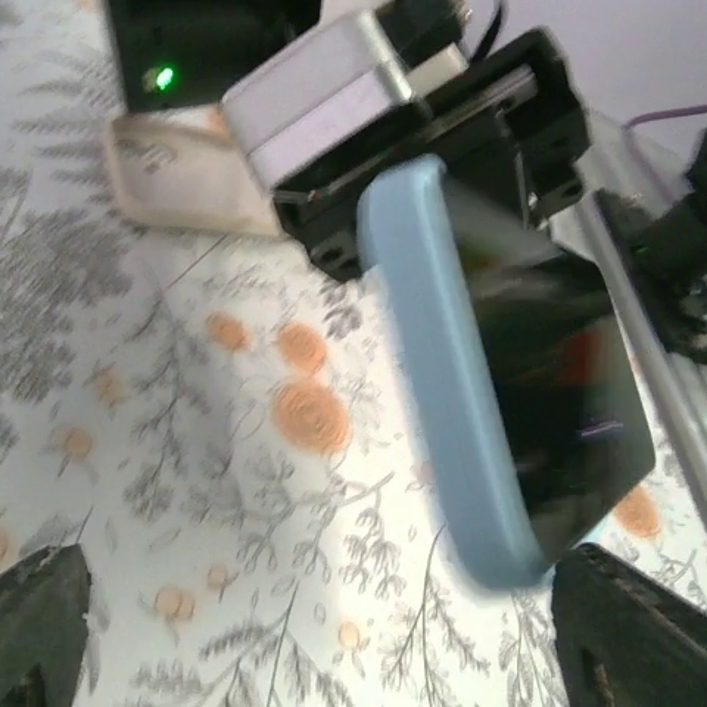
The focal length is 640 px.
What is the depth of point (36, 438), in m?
0.23
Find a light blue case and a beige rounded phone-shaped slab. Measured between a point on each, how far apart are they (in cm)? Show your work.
Light blue case: at (407, 242), depth ≈ 10.0 cm
Beige rounded phone-shaped slab: at (186, 187), depth ≈ 34.8 cm
Difference across the image ≈ 10.9 cm
Depth difference = 34.8 - 10.0 = 24.8 cm
Straight-line distance = √(difference across the image² + depth difference²) = √(10.9² + 24.8²) = 27.1 cm
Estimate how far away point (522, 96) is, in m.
0.20
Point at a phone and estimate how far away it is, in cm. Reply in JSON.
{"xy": [523, 386], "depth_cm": 10.3}
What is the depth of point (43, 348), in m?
0.25
